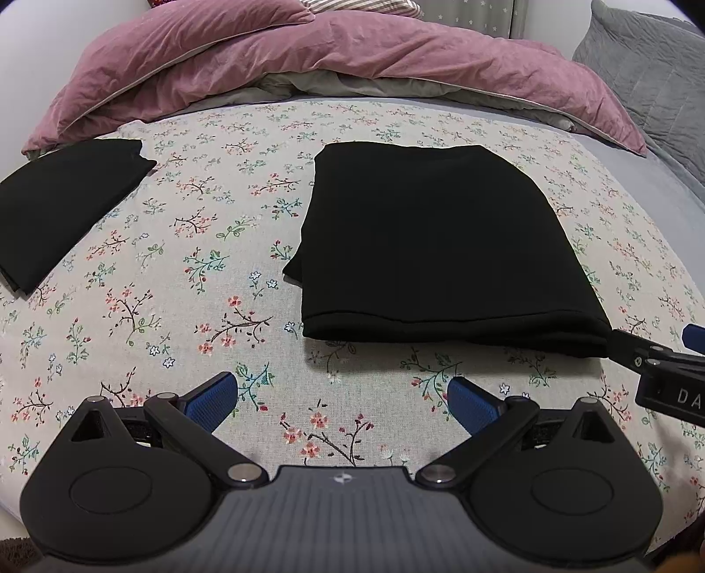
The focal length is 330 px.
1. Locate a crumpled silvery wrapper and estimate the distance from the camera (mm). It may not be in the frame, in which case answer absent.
absent
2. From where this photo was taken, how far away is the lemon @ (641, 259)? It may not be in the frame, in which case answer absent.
absent
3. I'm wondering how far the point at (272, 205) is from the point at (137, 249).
~143 mm
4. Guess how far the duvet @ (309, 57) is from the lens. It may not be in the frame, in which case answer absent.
~511 mm
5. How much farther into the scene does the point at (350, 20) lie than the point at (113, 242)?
~214 mm
